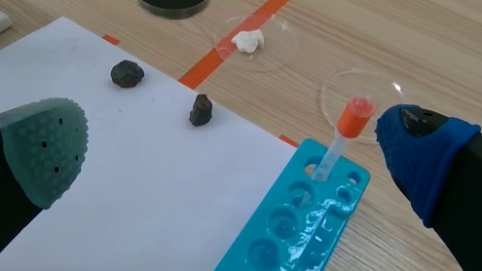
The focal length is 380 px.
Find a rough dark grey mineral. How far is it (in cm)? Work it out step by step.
Pixel: (128, 73)
Edges: (116, 64), (136, 84)
Size in the image = sqrt((136 - 116)^2 + (84 - 64)^2) = 28 px
True size ≈ 2.5 cm
Distance from the camera = focal length * true size / size in the image = 380 * 2.5 / 28 = 33.9 cm
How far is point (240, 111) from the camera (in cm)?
35.6
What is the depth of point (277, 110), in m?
0.36
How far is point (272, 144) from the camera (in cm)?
33.7
